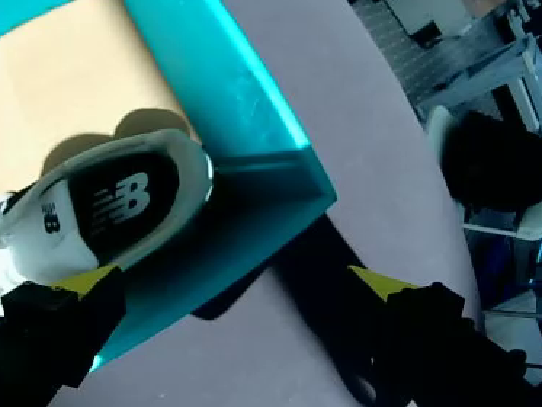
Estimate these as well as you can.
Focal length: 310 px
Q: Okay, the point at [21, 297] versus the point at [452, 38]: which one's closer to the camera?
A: the point at [21, 297]
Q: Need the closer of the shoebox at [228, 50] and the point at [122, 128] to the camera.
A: the shoebox at [228, 50]
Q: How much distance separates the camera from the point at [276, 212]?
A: 20.5cm
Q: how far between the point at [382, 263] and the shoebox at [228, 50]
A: 32.1cm
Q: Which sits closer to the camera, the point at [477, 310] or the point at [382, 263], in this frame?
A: the point at [382, 263]
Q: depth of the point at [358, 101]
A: 37.6cm
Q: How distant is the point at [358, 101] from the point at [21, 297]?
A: 39.8cm
